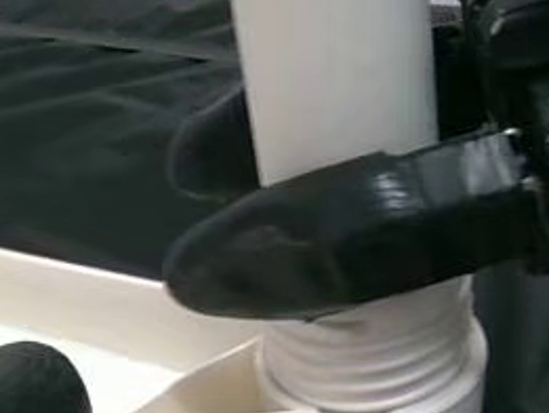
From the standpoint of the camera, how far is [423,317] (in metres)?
0.177

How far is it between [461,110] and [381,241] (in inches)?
1.68

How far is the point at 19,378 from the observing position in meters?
0.085

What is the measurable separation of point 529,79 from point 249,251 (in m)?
0.058

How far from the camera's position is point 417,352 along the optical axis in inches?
7.17

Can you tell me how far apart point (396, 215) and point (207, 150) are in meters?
0.078

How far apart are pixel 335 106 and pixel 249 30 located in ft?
0.071

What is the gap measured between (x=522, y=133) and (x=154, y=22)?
1.470 feet

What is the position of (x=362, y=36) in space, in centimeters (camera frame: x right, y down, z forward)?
(1.6, -2.9, 15.7)

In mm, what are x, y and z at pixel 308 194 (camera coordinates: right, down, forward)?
(6, -2, 155)

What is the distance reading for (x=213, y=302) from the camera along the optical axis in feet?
0.562

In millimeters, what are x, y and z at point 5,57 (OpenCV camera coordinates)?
(-167, -91, 548)

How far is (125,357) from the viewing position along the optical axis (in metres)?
0.233

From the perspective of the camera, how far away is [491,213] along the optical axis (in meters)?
0.149

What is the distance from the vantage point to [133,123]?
16.71 inches

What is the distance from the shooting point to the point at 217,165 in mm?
214

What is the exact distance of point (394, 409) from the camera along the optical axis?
0.617ft
